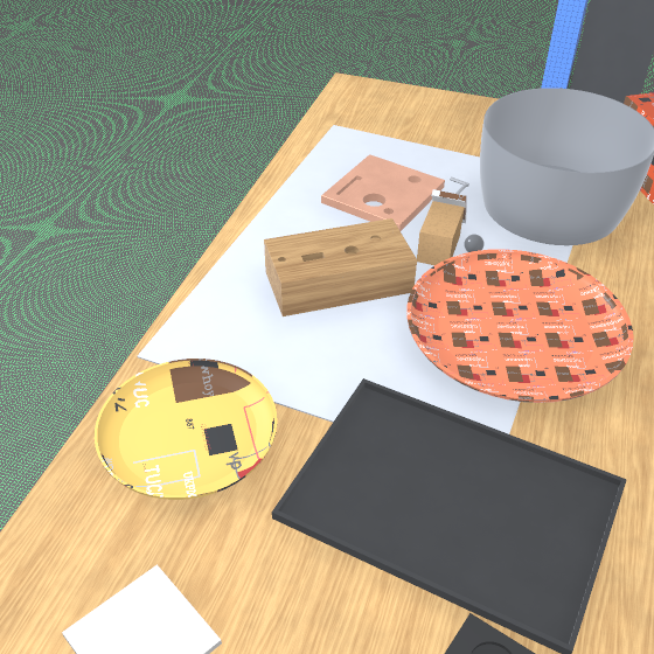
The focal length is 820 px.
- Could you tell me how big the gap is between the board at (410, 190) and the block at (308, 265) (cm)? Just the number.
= 4.3
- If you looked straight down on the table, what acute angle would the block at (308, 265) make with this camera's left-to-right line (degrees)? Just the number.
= 16
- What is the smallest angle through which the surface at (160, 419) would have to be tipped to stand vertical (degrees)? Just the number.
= 90
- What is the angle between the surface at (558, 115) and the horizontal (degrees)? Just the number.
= 86
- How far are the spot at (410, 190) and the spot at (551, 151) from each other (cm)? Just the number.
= 23.5
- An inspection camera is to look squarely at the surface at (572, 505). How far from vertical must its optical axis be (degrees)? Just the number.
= 0
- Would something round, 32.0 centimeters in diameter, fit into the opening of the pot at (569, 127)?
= no
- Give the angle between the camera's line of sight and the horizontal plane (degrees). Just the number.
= 43
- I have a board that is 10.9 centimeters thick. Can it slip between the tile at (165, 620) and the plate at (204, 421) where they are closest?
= no
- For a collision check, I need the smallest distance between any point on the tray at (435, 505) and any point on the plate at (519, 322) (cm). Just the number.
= 3.5
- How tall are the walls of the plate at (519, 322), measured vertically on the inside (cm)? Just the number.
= 2.0
